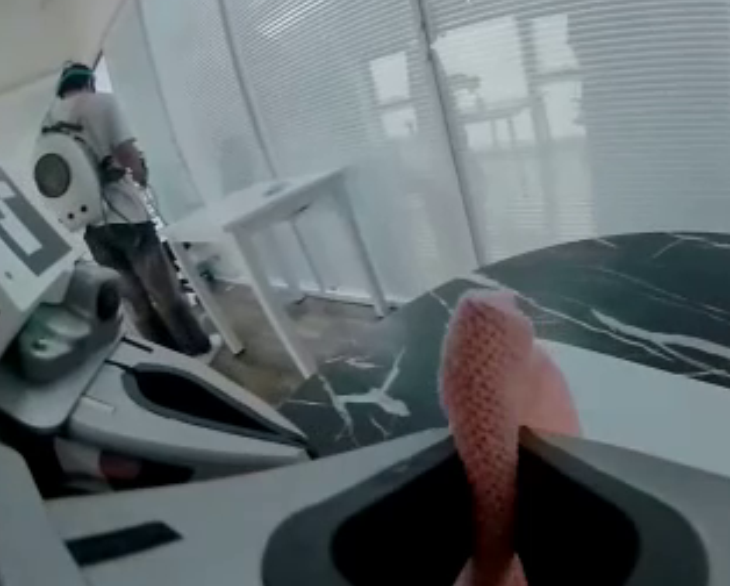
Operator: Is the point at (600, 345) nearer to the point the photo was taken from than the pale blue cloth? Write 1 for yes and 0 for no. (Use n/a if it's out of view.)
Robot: n/a
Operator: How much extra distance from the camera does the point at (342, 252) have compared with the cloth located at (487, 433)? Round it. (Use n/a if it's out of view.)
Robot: 184 cm.
